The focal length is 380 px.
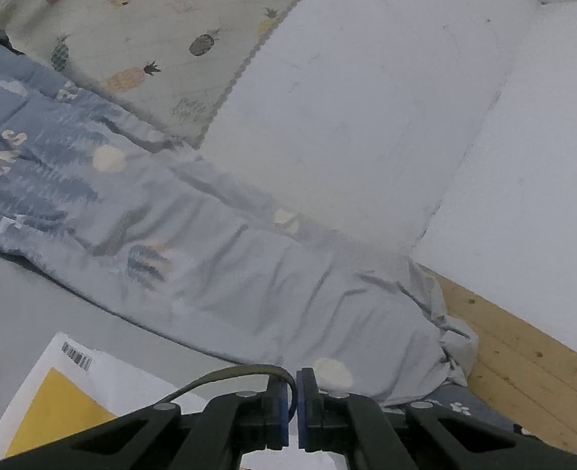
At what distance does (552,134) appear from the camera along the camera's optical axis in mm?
1324

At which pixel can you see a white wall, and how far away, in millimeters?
(399, 96), 1481 millimeters

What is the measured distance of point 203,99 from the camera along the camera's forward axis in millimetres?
1189

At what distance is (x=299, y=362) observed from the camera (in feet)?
2.43

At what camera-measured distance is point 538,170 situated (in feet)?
4.33

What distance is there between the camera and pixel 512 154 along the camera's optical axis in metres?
1.47

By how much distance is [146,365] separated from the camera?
0.41 meters

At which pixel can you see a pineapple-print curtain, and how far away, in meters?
(149,9), 1.044 meters

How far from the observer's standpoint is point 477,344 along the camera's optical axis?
1.01 m

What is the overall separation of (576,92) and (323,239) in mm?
1393

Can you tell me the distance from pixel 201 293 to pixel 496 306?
3.234 feet

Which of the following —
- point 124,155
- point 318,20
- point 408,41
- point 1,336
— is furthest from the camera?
point 408,41

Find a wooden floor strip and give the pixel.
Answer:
[551,386]

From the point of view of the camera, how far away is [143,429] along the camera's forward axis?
0.242 feet

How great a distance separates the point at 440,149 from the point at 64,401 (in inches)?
67.41

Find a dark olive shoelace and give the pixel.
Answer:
(219, 376)

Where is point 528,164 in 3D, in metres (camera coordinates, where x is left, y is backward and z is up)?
(-1.007, -1.369, 0.329)

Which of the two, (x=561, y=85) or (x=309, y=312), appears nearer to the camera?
(x=309, y=312)

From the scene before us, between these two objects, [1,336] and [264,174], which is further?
[264,174]

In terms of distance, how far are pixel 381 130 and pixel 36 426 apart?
1510mm

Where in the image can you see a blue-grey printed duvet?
[129, 213]

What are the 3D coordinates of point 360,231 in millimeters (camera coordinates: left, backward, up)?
(-294, -1543, 18)
